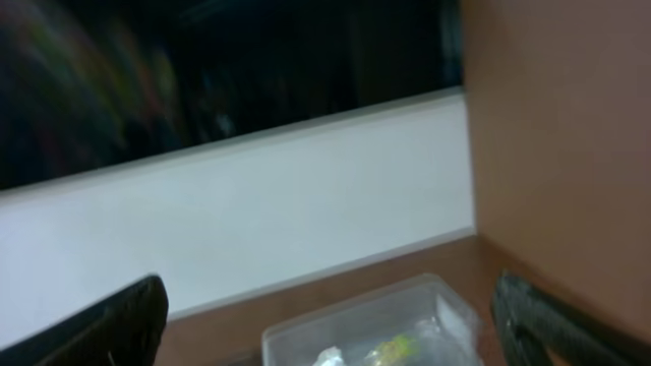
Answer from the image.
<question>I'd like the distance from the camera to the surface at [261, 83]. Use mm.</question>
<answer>Roughly 718 millimetres.</answer>
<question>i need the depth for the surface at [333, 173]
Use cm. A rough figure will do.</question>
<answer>Roughly 80 centimetres.</answer>
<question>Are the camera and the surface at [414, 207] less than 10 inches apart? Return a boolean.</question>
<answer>False</answer>
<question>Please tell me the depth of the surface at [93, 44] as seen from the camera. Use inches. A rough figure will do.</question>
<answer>Roughly 25 inches.</answer>
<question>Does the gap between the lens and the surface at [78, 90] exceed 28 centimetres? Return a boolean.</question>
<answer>True</answer>
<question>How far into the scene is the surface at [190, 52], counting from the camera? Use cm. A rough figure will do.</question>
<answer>Roughly 67 centimetres.</answer>
